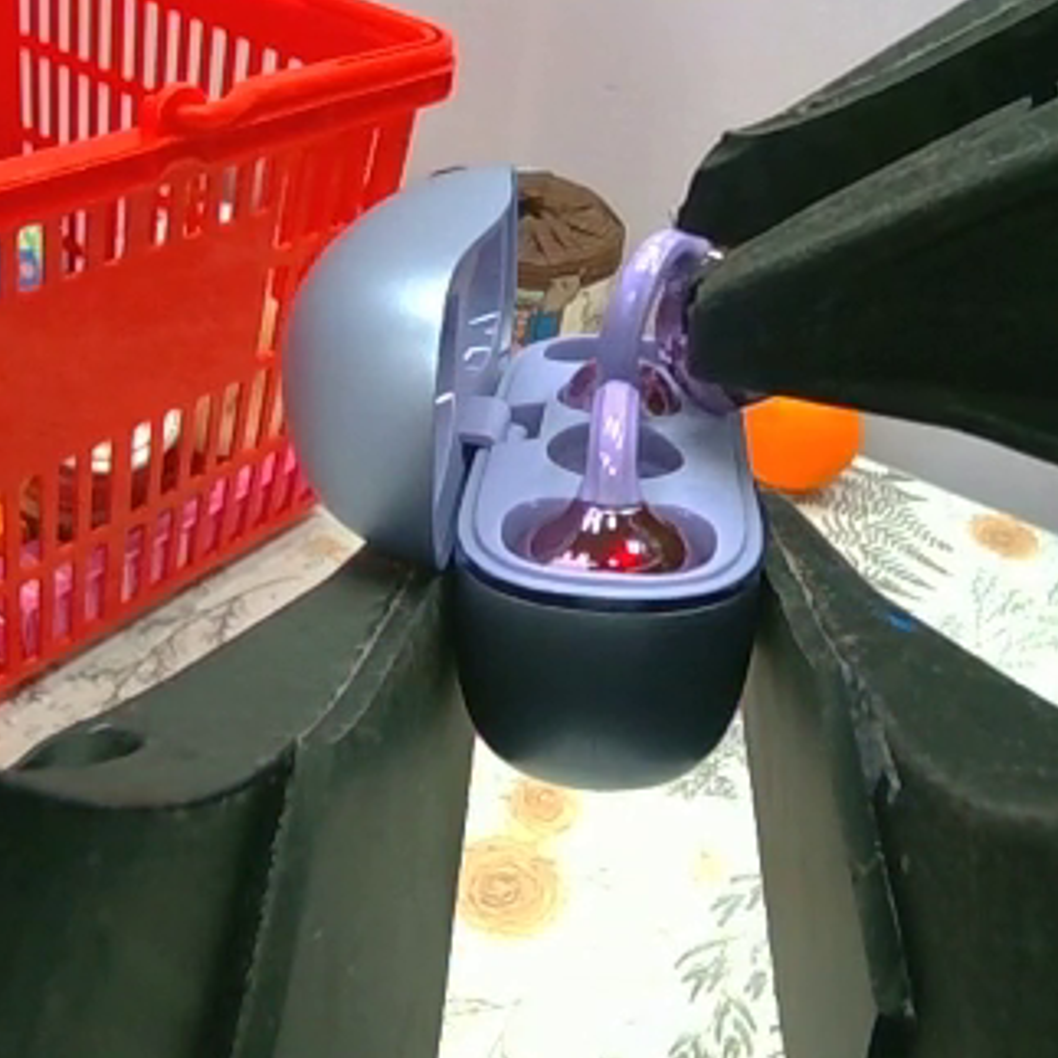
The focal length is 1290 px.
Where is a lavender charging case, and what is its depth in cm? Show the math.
Pixel: (440, 440)
Edges: (365, 217), (719, 737)
Apparent size = sqrt((719 - 365)**2 + (737 - 217)**2) = 629 px
Physical size ~ 5.4 cm
Depth = focal length * physical size / apparent size = 1290 * 5.4 / 629 = 11.1 cm
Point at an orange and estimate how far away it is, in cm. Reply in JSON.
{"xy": [804, 443], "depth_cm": 68.5}
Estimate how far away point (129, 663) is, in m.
0.525
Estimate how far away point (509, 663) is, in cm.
10.6
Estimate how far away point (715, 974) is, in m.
0.445
